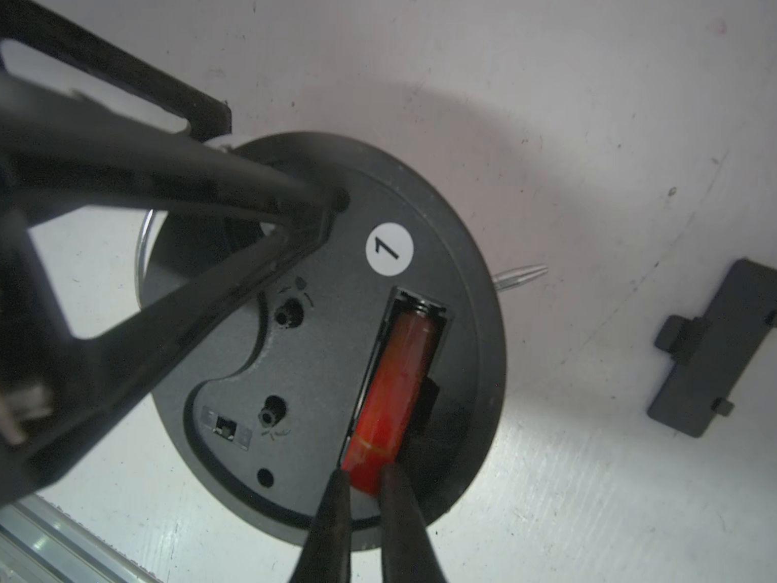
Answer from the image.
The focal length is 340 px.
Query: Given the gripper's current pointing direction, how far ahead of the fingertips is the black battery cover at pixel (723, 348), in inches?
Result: 1.1
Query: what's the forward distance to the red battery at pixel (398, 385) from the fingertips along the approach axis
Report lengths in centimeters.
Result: 1.1
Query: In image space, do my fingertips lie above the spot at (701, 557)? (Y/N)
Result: Y
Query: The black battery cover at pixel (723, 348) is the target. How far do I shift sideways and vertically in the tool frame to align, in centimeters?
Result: 12.1 right, 2.4 up
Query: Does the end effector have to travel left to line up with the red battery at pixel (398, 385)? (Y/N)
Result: N
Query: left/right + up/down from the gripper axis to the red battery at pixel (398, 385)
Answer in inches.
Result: 0.6 right, 1.0 up
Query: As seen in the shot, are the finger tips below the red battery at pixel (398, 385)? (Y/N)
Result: Y
